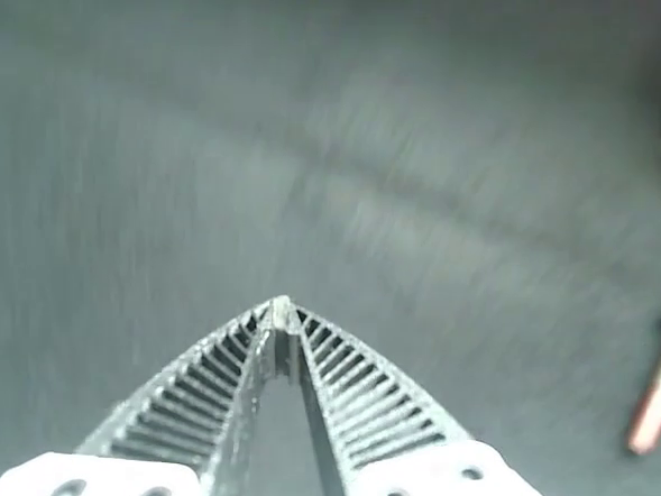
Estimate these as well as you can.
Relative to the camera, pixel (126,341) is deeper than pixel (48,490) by 6 inches.
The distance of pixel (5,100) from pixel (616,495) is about 13 inches.
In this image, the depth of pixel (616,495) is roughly 8 inches.
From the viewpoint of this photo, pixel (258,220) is 10 inches away.
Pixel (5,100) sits 10 inches from the camera.
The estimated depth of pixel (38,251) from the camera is 9 inches.
